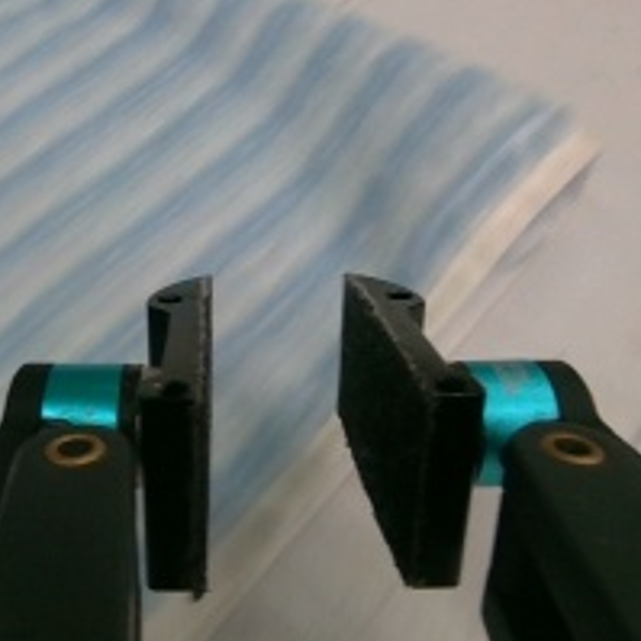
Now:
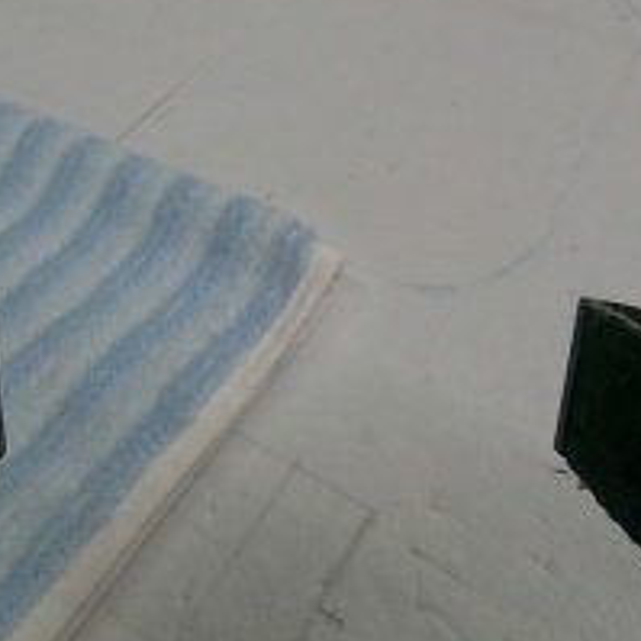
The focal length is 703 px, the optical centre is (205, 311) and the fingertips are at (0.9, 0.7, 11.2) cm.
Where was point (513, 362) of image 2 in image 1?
out of view
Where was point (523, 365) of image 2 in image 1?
out of view
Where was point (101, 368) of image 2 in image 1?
[327, 249]
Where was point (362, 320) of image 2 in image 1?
[621, 221]
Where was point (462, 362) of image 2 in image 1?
out of view
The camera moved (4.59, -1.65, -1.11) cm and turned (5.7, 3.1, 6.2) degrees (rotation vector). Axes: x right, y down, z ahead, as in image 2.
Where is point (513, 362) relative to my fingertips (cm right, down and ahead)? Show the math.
In image 1: out of view, so can't triangulate
Depth by eye ≈ 17.0 cm
Right of the camera = (x - centre x) · depth / focal length = (513 - 205) · 17.0 / 703 = 7.4 cm
Down from the camera = (y - centre y) · depth / focal length = (362 - 311) · 17.0 / 703 = 1.2 cm
Offset = (right, down, depth) - fingertips = (7.4, 1.2, 17.0) - (0.9, 0.7, 11.2) = (6.5, 0.5, 5.8) cm
Is that point where the fingertips would close? no
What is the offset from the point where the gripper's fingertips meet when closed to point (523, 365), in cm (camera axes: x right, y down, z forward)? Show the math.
In image 1: out of view, so can't triangulate
Depth by eye ≈ 16.9 cm
Right of the camera = (x - centre x) · depth / focal length = (523 - 205) · 16.9 / 703 = 7.6 cm
Down from the camera = (y - centre y) · depth / focal length = (365 - 311) · 16.9 / 703 = 1.3 cm
Offset = (right, down, depth) - fingertips = (7.6, 1.3, 16.9) - (0.9, 0.7, 11.2) = (6.7, 0.6, 5.7) cm
Is that point where the fingertips would close? no
